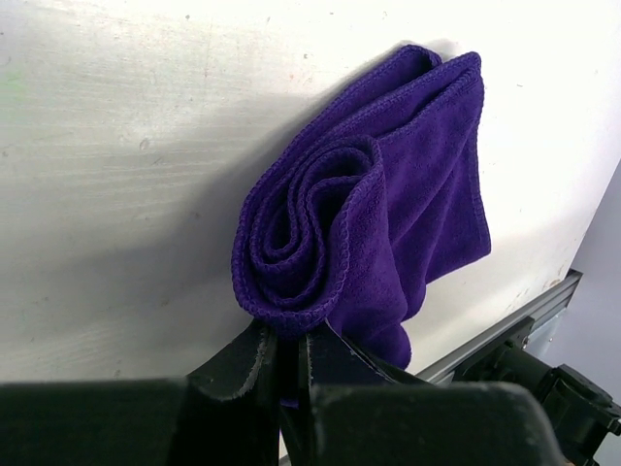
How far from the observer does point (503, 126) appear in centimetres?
28.5

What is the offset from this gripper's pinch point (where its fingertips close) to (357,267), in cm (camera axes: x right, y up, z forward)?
(2.5, 1.1, 1.0)

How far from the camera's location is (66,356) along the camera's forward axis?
142 millimetres

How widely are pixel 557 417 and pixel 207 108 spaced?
1.605ft

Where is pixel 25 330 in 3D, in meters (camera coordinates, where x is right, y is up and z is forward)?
(-0.101, -0.033, 0.130)

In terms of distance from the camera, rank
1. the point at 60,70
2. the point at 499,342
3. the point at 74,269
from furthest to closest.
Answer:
the point at 499,342
the point at 74,269
the point at 60,70

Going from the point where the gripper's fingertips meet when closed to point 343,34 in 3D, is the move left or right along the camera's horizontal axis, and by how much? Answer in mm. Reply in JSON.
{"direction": "right", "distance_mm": 20}

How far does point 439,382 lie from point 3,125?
0.13 metres

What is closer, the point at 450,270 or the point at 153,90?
the point at 153,90

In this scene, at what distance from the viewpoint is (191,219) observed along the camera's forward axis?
153 mm

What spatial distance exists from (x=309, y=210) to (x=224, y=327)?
0.280 ft

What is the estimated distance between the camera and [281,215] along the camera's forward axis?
14.5 cm

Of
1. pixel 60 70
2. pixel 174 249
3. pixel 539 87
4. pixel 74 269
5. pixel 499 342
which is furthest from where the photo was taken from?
pixel 499 342

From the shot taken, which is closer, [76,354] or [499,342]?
[76,354]

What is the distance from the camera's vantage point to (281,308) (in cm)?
12.3

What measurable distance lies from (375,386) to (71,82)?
4.86 inches

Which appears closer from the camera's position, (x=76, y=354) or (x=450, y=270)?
(x=76, y=354)

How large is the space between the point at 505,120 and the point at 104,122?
270 millimetres

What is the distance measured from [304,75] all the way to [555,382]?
0.47m

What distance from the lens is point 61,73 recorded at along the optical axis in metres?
0.11

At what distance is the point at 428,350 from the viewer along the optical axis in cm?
37.1

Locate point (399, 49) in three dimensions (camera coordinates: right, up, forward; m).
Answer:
(0.041, 0.093, 0.186)

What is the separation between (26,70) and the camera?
103 mm

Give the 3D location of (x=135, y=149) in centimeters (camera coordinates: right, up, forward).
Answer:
(-6.2, 3.0, 12.9)

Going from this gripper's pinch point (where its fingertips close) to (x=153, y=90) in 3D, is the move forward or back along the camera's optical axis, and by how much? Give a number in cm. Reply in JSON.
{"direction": "back", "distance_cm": 2.3}

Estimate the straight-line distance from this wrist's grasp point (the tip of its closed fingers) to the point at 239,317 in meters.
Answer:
0.06

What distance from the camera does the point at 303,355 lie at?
0.09 meters
